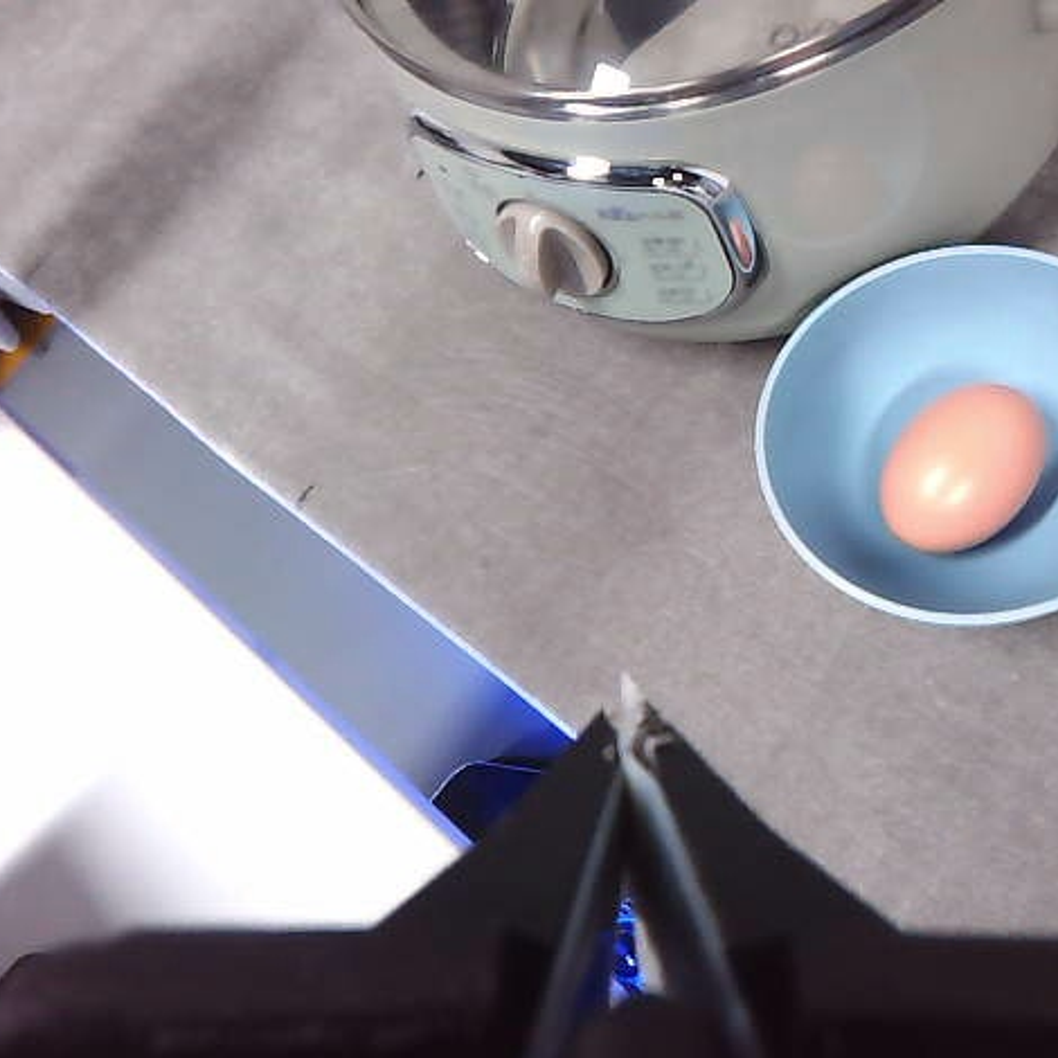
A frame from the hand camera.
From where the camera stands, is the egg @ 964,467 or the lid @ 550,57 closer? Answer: The egg.
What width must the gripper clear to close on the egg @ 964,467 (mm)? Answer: About 57 mm across.
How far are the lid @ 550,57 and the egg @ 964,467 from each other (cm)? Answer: I get 22.3 cm.
